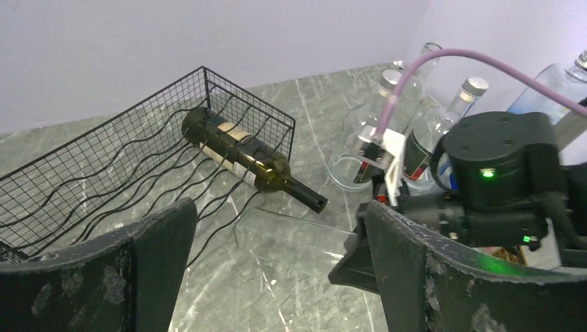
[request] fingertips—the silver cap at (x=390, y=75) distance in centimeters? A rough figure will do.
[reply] 34 cm
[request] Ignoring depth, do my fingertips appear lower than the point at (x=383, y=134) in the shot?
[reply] yes
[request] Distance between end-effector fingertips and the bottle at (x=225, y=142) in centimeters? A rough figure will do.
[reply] 38 cm
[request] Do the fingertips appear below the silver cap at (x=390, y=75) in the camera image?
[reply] yes
